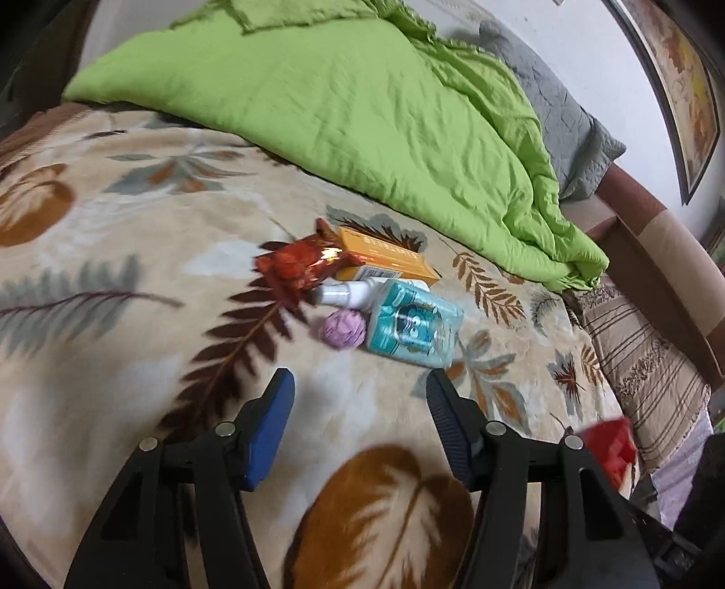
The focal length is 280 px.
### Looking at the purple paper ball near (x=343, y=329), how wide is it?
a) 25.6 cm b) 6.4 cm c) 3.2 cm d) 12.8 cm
c)

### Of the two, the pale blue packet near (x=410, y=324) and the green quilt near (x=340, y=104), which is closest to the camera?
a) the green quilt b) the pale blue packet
b)

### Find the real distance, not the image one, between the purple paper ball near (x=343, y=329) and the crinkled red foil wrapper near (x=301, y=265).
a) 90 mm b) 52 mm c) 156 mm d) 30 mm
b)

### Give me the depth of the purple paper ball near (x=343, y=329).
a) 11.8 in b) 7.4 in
b)

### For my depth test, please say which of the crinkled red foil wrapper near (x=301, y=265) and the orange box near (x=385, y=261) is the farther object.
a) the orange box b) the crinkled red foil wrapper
a)

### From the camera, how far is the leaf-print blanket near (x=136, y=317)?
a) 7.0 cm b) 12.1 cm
b)

